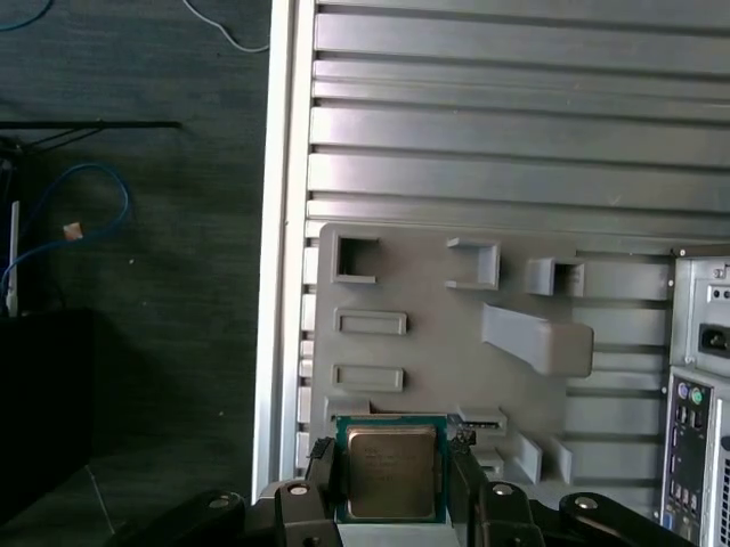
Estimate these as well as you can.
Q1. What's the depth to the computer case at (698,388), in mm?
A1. About 351 mm.

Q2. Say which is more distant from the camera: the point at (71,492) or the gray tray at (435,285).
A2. The point at (71,492).

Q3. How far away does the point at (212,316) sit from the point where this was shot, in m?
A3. About 1.225 m.

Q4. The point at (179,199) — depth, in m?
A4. About 1.225 m.

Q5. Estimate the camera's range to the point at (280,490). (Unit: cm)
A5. About 10.8 cm.

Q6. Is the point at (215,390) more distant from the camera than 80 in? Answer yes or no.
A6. No.

